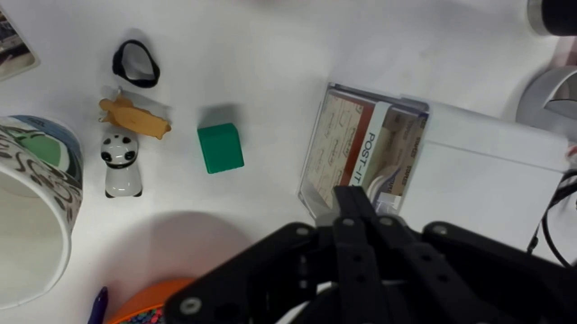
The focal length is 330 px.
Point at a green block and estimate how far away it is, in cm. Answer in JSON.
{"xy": [219, 138], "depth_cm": 25.4}
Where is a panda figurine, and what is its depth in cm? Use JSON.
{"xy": [119, 151], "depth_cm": 24.1}
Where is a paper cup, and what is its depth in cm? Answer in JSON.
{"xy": [43, 176], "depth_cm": 16.8}
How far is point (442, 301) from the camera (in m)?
0.079
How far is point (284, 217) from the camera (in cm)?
33.1
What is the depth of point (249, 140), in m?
0.291
